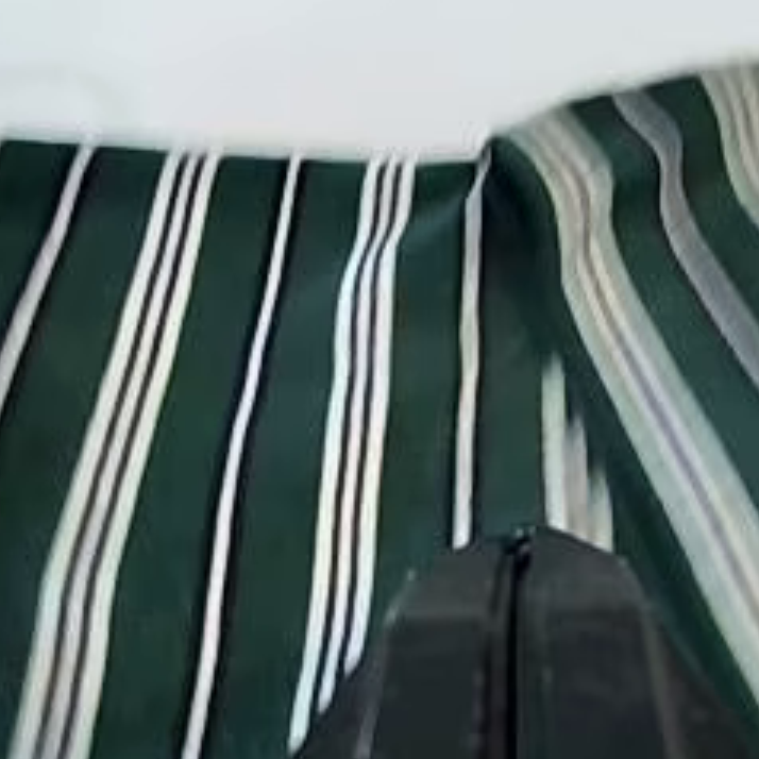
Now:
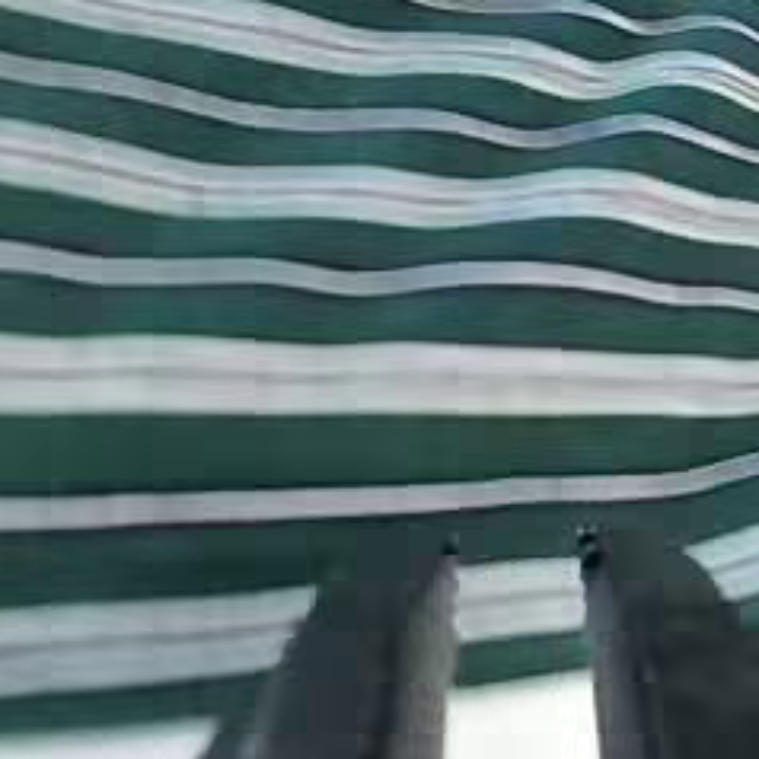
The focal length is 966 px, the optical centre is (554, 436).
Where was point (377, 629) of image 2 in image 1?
on the gripper
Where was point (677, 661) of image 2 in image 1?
on the gripper
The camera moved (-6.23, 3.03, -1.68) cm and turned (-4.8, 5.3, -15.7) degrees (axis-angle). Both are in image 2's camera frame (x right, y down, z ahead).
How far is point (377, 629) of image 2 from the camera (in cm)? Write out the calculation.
Match in image 1: it moves with the camera, so can't triangulate
Depth: about 7.3 cm
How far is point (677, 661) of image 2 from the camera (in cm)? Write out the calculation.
Match in image 1: it moves with the camera, so can't triangulate
Depth: about 7.0 cm
